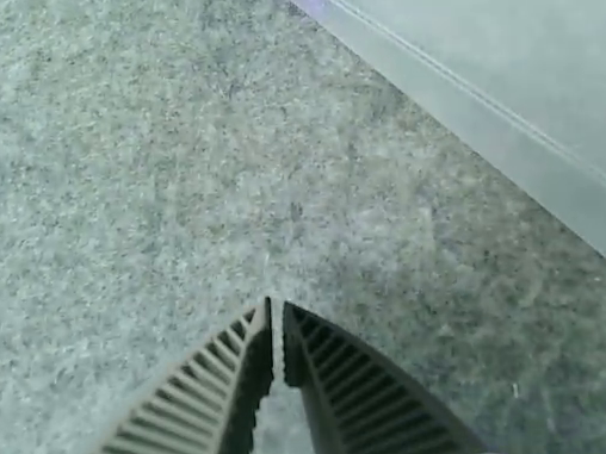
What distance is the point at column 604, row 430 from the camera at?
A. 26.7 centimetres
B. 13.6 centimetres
B
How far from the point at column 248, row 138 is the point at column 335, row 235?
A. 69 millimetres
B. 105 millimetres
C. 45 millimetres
C
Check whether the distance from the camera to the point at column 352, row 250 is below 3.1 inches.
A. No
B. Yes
A
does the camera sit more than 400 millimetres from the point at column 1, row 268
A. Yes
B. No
B
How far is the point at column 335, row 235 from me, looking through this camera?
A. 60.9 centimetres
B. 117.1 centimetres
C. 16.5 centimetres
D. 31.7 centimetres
C
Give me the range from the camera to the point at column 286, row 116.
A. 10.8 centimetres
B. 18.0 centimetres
B
